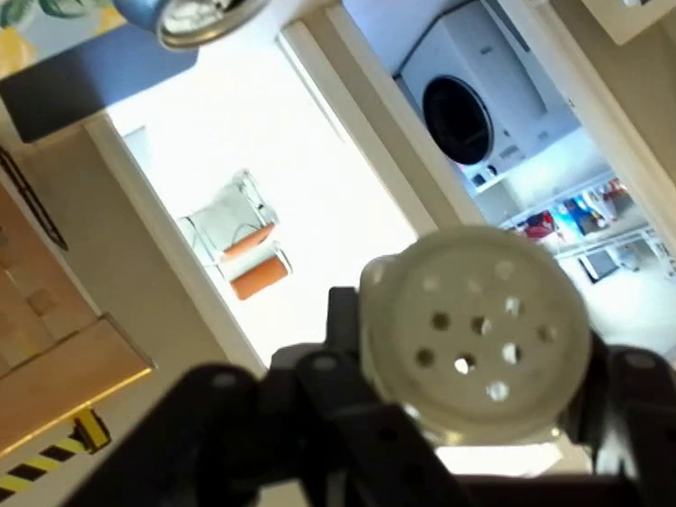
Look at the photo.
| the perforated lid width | 4.6 cm |
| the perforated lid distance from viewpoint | 14.1 cm |
